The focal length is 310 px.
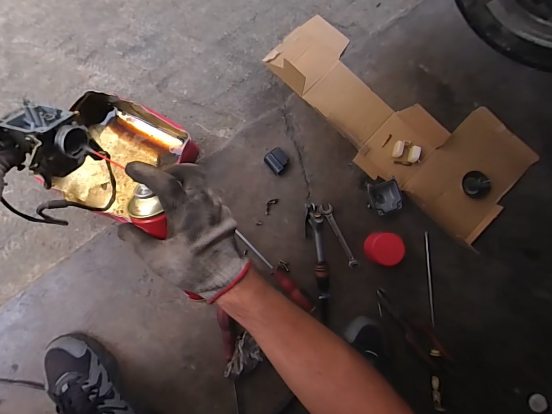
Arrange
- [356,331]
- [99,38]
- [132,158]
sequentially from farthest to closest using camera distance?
[99,38] > [132,158] > [356,331]

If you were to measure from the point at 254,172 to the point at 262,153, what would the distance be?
0.046 metres

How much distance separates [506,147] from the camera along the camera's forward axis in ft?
2.407

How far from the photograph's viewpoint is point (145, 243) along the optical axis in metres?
0.316

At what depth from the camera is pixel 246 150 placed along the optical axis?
0.669 metres

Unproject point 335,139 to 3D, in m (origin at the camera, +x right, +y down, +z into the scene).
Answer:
(0.131, -0.149, 0.694)

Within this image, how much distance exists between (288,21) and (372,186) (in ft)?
1.464

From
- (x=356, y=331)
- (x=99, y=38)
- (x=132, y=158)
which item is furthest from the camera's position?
(x=99, y=38)

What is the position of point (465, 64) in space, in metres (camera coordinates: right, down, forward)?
(0.447, -0.337, 0.745)

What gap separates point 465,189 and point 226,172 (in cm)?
53.8

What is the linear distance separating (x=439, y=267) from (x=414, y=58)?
19.12 inches

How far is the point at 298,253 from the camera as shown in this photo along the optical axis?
0.653 meters

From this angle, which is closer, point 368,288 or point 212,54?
point 368,288

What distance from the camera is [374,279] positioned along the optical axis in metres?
0.664

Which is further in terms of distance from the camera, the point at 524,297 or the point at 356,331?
the point at 524,297

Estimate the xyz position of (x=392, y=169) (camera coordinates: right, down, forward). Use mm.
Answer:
(257, -83, 697)

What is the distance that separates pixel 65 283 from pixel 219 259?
0.478 m

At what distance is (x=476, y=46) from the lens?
752mm

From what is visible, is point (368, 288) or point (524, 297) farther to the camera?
point (524, 297)

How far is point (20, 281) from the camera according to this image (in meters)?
0.626

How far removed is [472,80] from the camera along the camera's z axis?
29.12 inches

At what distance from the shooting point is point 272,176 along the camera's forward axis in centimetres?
66.6

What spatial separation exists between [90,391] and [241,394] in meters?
0.268
